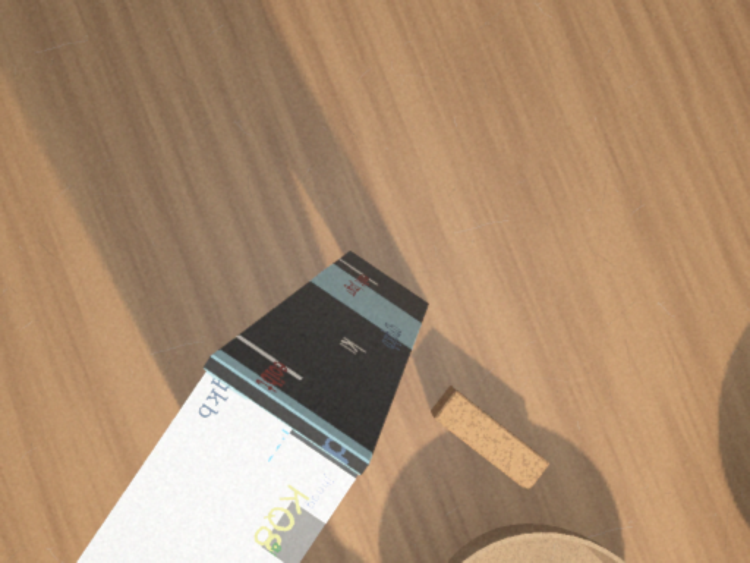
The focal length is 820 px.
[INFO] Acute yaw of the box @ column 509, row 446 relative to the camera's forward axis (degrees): 52
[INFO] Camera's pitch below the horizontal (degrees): 88
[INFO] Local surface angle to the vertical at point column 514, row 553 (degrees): 90
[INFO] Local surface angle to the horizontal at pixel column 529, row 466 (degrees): 0
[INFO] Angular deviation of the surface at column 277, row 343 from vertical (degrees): 14
